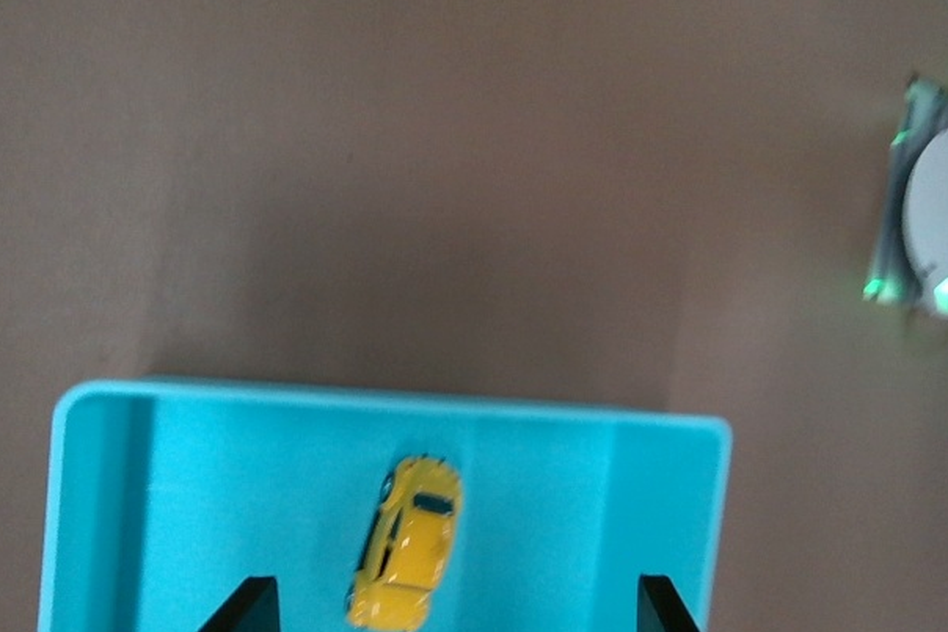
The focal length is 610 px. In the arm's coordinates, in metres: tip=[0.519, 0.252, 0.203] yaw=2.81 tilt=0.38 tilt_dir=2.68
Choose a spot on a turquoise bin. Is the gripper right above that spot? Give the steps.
Turquoise bin: pixel (226, 494)
Spot straight below the gripper: (348, 421)
Offset right in the picture: about -0.068 m
Offset up in the picture: about -0.033 m
Picture right, in the arm's axes = (cos(yaw), sin(yaw)) = (cos(2.81), sin(2.81)) = (-0.946, 0.326)
Picture up, in the arm's axes = (-sin(yaw), cos(yaw)) = (-0.326, -0.946)
Move = offset right * picture right + offset up * picture up = -0.068 * (-0.946, 0.326) + (-0.033) * (-0.326, -0.946) = (0.075, 0.009) m
New position = tip + move = (0.519, 0.252) + (0.075, 0.009) = (0.594, 0.261) m
Length of the move = sqrt(0.075^2 + 0.009^2) = 0.076 m
Lined up (within 0.02 m)? 0.076 >= 0.02, so no
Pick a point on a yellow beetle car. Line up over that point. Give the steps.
Yellow beetle car: pixel (405, 541)
Spot straight below the gripper: (348, 421)
Offset right in the picture: about 0.022 m
Offset up in the picture: about -0.062 m
Picture right, in the arm's axes = (cos(yaw), sin(yaw)) = (cos(2.81), sin(2.81)) = (-0.946, 0.326)
Picture up, in the arm's axes = (-sin(yaw), cos(yaw)) = (-0.326, -0.946)
Move = offset right * picture right + offset up * picture up = 0.022 * (-0.946, 0.326) + (-0.062) * (-0.326, -0.946) = (-0.001, 0.066) m
New position = tip + move = (0.519, 0.252) + (-0.001, 0.066) = (0.518, 0.318) m
Length of the move = sqrt((-0.001)^2 + 0.066^2) = 0.066 m
Lined up to begin with (within 0.02 m)? 0.066 >= 0.02, so no
